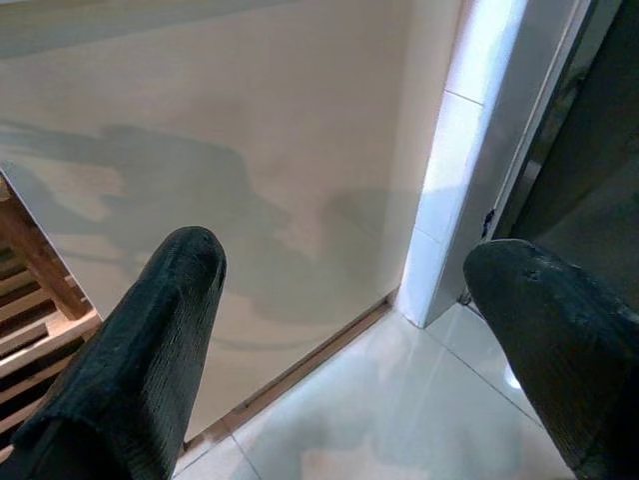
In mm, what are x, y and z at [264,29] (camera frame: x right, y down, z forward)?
(-50, -186, 362)

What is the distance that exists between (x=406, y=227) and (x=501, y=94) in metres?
0.28

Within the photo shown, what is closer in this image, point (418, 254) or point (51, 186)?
point (51, 186)

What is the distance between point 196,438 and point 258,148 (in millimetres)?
622

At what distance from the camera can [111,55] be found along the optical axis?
29.4 centimetres

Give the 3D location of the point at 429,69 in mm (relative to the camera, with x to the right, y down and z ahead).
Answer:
(148, -226, 546)

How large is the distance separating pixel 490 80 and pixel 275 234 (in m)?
0.36

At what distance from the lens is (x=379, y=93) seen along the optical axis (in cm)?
50.8

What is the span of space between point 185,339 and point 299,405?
2.683 feet

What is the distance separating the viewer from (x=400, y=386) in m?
0.84

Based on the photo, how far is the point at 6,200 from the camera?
0.33m

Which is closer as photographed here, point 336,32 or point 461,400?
point 336,32

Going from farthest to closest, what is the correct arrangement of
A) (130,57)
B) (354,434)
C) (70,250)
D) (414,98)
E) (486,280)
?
(354,434), (414,98), (70,250), (130,57), (486,280)

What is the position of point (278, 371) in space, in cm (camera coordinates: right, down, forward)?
(-8.1, 25.6, 77.4)

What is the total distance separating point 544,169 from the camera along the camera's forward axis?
722 millimetres

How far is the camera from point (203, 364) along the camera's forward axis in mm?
87

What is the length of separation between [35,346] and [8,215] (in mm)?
196

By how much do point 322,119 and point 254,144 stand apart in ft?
0.31

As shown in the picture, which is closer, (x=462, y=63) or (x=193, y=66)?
(x=193, y=66)

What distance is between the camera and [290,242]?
0.56 metres

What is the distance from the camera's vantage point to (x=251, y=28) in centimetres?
35.4

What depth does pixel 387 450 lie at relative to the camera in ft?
2.52

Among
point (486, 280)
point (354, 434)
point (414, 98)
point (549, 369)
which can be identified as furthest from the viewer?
point (354, 434)
